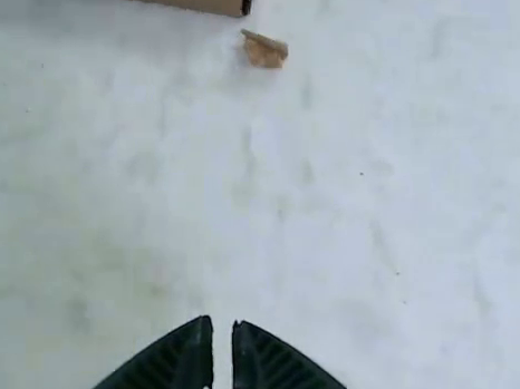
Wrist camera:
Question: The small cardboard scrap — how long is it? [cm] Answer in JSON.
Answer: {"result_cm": 1.8}

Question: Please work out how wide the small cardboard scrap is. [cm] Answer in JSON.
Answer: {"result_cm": 1.1}

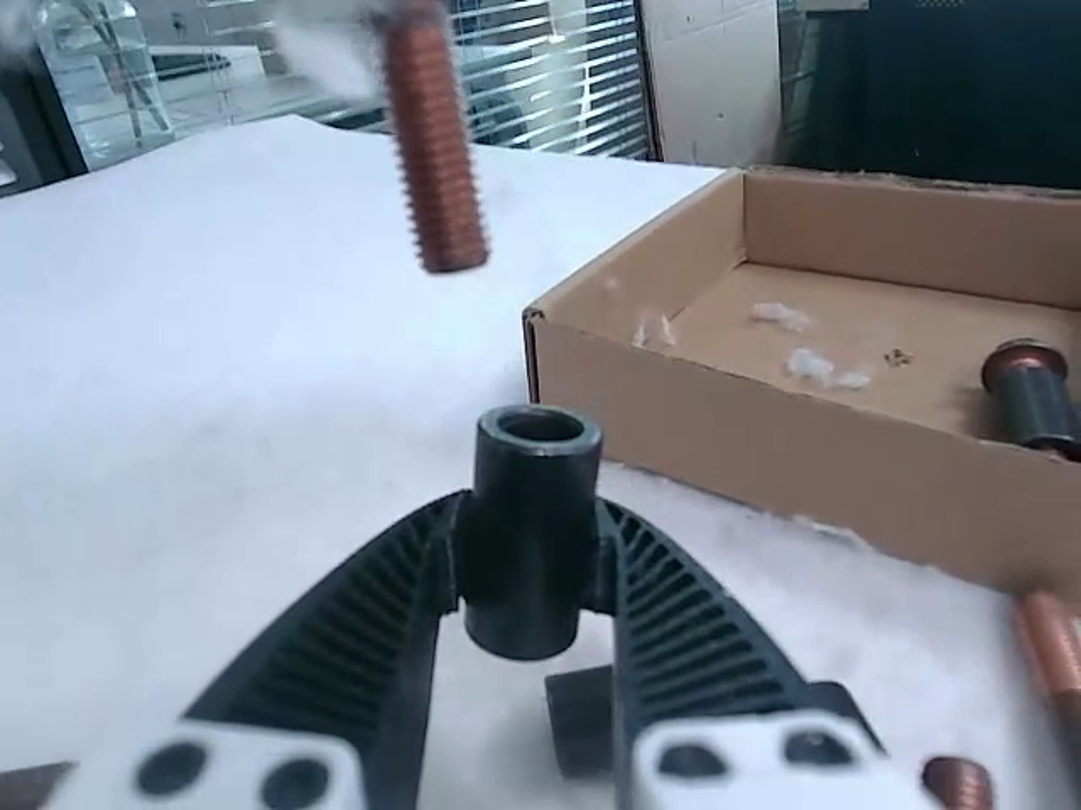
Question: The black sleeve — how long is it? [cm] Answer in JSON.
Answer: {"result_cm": 4.3}

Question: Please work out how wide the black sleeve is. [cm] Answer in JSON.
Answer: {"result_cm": 2.3}

